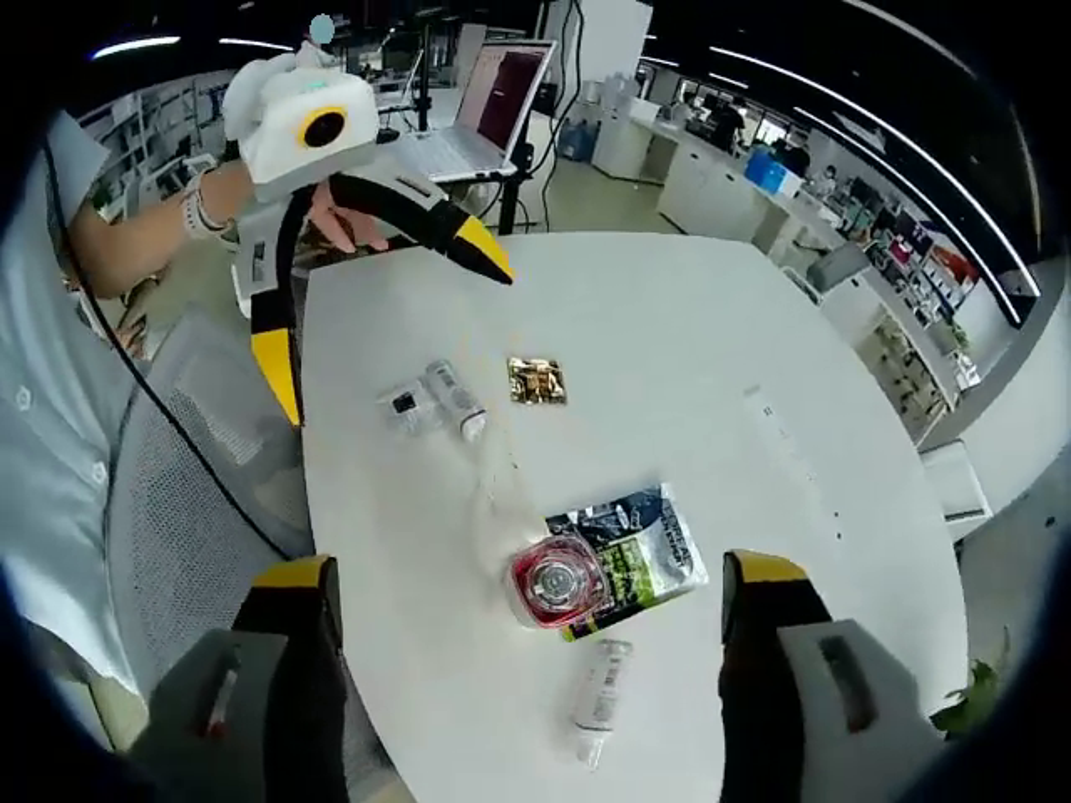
[request] is the small gold foil packet at column 538, row 383 narrow enough for a gripper opening of 3 cm?
a: No
b: Yes
[reply] a
[request] Along the camera's depth axis, is the small bottle at column 599, row 695 farther or closer than the small gold foil packet at column 538, row 383?
a: closer
b: farther
[reply] a
[request] On the screen, to get to the small bottle at column 599, row 695, which vertical direction does the laptop at column 474, row 149 need to take?
a: down
b: up
[reply] a
[request] To be placed on the small gold foil packet at column 538, row 383, does the laptop at column 474, row 149 have to go down or up in the frame?
a: up
b: down
[reply] b
[request] Is the laptop at column 474, row 149 positioned nearer to the camera than the small bottle at column 599, row 695, or farther away from it? Choose closer or farther.
a: closer
b: farther
[reply] b
